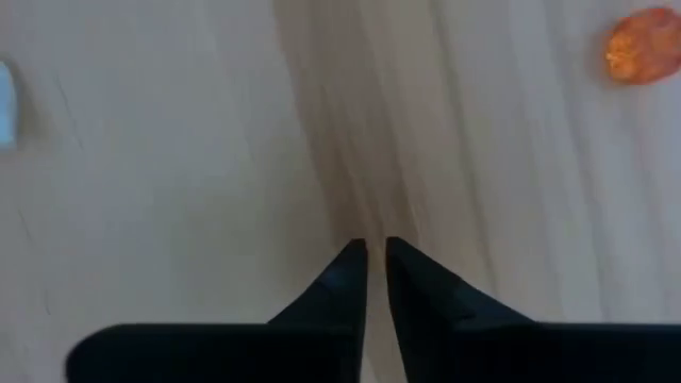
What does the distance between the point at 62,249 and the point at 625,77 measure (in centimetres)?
19.0

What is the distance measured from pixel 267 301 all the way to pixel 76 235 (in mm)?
63

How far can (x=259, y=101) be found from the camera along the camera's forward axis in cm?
10.6

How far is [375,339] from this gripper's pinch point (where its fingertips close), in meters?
0.032

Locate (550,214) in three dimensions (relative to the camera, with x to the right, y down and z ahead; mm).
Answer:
(71, 7, 116)

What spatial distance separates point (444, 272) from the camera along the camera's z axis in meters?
0.081

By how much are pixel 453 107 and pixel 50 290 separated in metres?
0.141

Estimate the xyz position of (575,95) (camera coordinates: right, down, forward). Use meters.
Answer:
(0.076, -0.033, 0.112)

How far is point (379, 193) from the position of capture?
0.112 metres

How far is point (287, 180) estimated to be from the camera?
11.0 centimetres

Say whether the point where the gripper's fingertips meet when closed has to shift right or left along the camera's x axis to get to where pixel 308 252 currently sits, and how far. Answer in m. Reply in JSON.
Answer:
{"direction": "left", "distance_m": 0.022}

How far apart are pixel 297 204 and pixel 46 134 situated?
7.9 centimetres

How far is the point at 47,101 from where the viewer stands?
0.102 meters

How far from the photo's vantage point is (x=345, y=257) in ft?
0.297

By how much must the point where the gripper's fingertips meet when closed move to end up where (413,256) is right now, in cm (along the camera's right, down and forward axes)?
(0.8, -0.2, -1.7)

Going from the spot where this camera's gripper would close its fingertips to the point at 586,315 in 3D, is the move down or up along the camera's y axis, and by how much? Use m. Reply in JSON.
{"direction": "down", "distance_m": 0.025}

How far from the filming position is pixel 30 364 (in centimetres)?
11.1

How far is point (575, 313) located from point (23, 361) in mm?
186

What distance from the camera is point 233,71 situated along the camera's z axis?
105 millimetres

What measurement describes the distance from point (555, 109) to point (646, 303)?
0.257 feet

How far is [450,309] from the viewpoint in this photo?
0.064 metres

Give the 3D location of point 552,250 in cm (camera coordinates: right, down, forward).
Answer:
(7.2, 1.9, 11.8)
